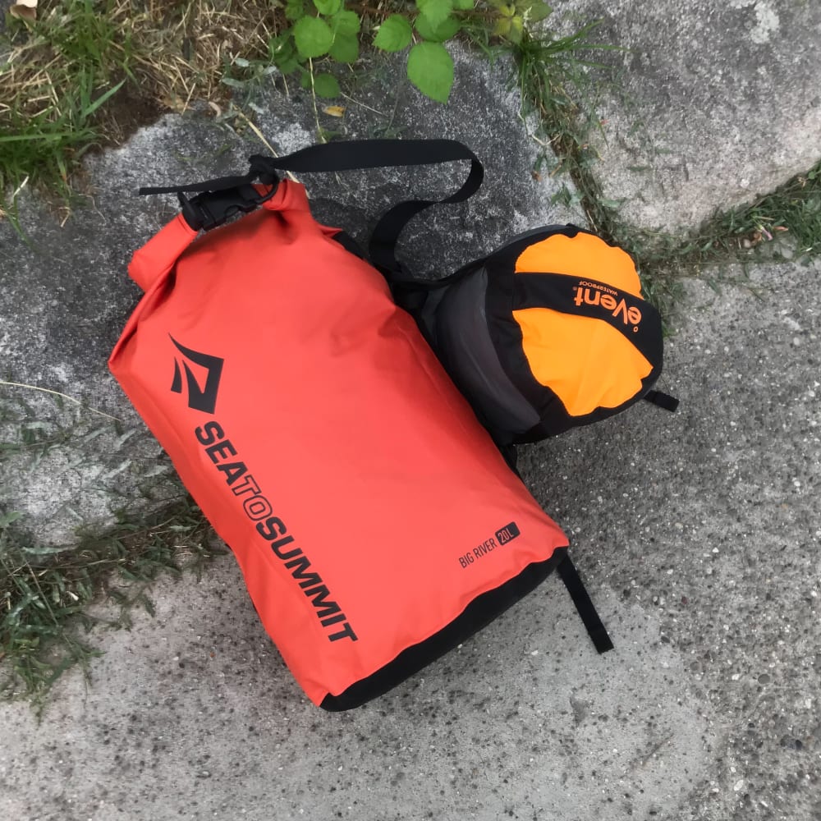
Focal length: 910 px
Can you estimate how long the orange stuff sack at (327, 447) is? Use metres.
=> 0.405 metres
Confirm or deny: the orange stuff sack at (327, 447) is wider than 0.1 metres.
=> Yes
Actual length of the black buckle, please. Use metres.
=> 0.076 metres
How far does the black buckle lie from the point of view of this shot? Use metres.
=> 0.720 metres
